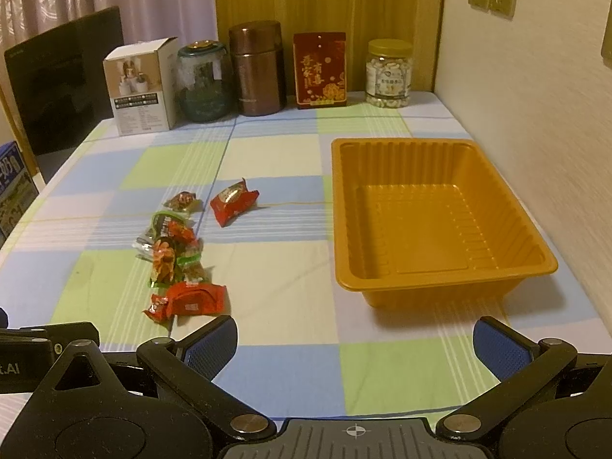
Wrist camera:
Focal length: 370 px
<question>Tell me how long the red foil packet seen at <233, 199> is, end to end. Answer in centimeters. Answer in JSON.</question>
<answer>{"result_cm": 5.7}</answer>
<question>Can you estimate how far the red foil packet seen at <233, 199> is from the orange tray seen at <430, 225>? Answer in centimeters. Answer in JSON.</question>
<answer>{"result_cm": 25.9}</answer>
